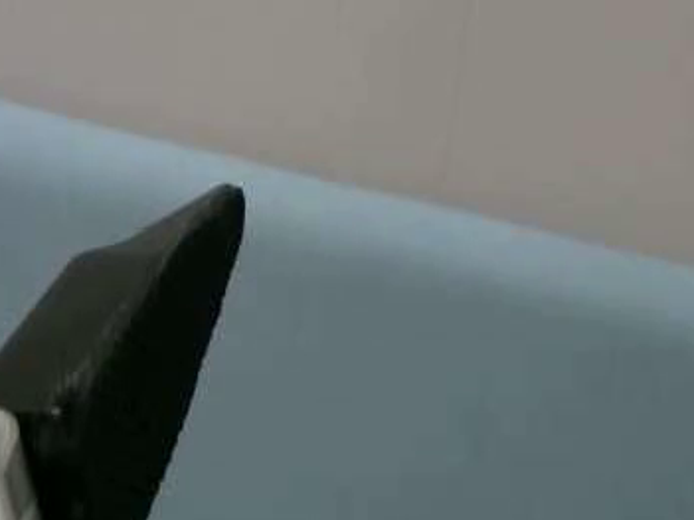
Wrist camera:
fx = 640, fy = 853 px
Query: How far off is point [615, 42] from whoever took this picture?
Result: 67.2 centimetres
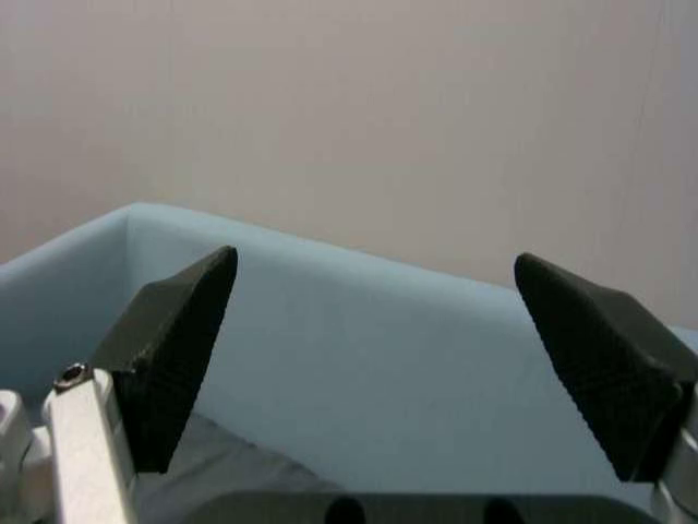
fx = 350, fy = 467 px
Query: How far off is point [486, 49] from whoever took this picture?
Result: 69.3 centimetres
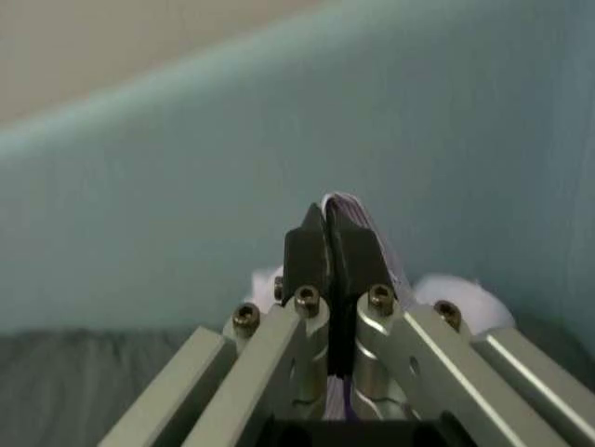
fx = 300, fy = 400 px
Query: How far off is point [210, 188] from whoever took this picture?
Result: 51.9 centimetres
